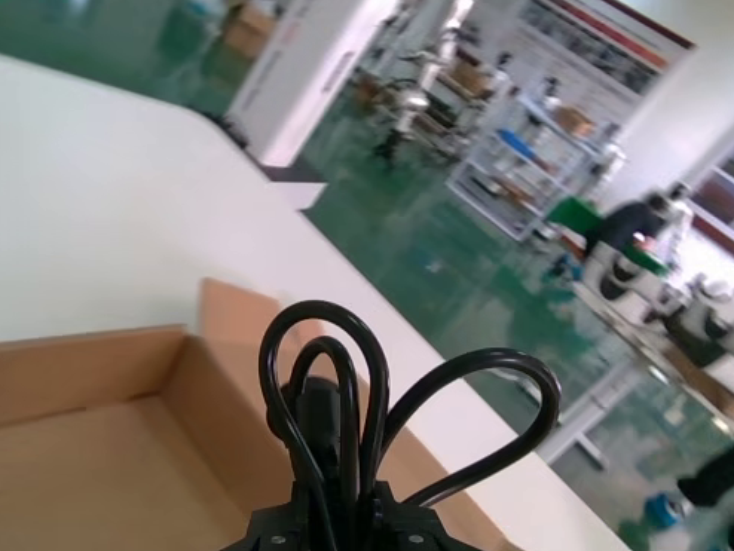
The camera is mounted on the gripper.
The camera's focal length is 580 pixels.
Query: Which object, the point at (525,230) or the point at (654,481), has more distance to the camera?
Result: The point at (525,230)
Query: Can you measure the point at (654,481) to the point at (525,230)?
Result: 11.4 feet
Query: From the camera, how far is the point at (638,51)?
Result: 20.6 feet
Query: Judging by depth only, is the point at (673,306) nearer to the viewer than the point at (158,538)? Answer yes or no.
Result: No
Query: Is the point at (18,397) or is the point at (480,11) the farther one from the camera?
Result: The point at (480,11)
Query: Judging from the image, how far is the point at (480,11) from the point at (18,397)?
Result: 24.5 feet
